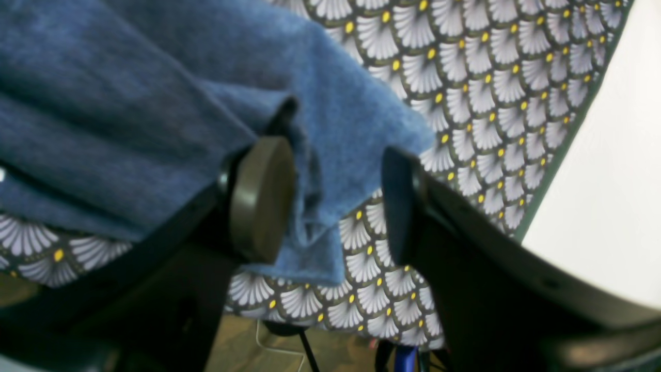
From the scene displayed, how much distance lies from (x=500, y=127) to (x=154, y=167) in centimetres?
24.2

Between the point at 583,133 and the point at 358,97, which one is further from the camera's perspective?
the point at 583,133

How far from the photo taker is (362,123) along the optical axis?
14.2 cm

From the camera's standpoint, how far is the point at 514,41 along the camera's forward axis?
0.707 ft

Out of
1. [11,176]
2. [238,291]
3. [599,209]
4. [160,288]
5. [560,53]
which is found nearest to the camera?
[160,288]

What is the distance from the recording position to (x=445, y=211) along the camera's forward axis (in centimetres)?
7.8

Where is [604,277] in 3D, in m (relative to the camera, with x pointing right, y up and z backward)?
(0.328, -0.109, -0.334)

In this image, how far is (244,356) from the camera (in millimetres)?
1023

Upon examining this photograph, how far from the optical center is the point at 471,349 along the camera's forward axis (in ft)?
0.230

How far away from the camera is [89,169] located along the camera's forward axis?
0.390ft

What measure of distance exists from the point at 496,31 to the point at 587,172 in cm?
18.4

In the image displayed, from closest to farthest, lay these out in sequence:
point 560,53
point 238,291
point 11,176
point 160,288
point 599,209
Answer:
point 160,288, point 11,176, point 238,291, point 560,53, point 599,209

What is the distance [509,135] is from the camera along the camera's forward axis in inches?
9.17

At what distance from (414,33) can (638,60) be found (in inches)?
10.62

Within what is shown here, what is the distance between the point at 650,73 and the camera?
0.948 feet

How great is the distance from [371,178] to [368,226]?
2.64 inches

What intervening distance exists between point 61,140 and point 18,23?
4.5 cm

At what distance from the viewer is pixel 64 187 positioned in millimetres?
120

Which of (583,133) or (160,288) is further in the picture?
(583,133)

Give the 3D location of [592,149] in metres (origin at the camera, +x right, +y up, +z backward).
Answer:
(0.258, 0.036, -0.277)

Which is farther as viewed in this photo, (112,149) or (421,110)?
(421,110)

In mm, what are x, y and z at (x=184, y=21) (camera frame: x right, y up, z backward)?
(-64, 71, -122)

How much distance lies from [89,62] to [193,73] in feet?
0.123
